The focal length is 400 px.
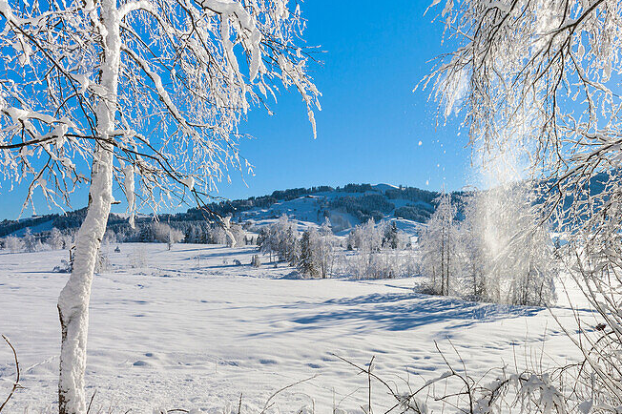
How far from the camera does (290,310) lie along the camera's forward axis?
16441 mm

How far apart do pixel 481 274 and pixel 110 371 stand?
20127mm

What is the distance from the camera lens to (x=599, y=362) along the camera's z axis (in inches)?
113

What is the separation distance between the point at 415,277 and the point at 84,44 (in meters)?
44.5

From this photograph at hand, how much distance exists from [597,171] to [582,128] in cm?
26

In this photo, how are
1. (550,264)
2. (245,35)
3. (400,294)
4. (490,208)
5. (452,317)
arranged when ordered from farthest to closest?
1. (400,294)
2. (490,208)
3. (452,317)
4. (550,264)
5. (245,35)

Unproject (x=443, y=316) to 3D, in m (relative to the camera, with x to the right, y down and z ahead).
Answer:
(5.25, 4.44, 15.32)

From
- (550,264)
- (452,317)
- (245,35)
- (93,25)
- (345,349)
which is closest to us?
(245,35)

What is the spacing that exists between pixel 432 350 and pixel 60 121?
30.8 ft

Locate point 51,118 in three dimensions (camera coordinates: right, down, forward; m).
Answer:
(-1.49, -0.48, 2.38)

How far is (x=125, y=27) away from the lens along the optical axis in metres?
4.13

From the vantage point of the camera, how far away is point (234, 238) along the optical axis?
377 cm

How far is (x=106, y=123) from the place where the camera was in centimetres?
344

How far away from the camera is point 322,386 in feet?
21.5

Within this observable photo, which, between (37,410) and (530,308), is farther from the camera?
(530,308)

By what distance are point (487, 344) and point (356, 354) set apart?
12.4 ft

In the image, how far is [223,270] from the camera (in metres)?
42.2

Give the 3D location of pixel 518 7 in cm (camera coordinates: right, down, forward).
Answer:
(126, -118, 259)

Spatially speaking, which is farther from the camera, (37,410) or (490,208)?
(490,208)

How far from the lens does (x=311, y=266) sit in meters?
43.2

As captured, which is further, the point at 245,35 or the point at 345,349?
the point at 345,349

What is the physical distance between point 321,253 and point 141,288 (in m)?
26.2

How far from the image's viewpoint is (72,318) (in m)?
3.39
